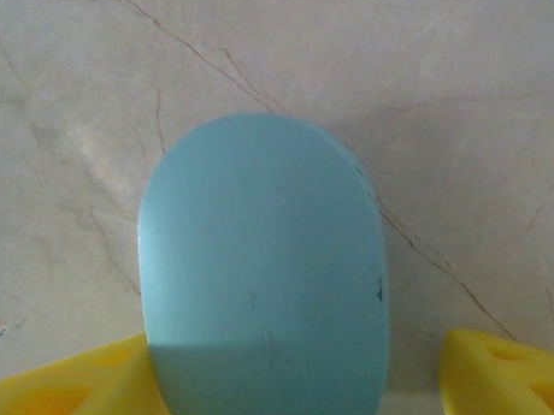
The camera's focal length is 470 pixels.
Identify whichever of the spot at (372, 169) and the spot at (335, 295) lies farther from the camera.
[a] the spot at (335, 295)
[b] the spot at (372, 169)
[b] the spot at (372, 169)
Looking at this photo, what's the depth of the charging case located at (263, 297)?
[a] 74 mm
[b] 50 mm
[a] 74 mm
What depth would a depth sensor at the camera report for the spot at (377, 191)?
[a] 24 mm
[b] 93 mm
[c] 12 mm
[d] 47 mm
[b] 93 mm
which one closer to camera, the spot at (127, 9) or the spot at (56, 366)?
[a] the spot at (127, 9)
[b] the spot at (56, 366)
[b] the spot at (56, 366)
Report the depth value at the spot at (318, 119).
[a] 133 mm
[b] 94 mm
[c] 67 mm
[b] 94 mm
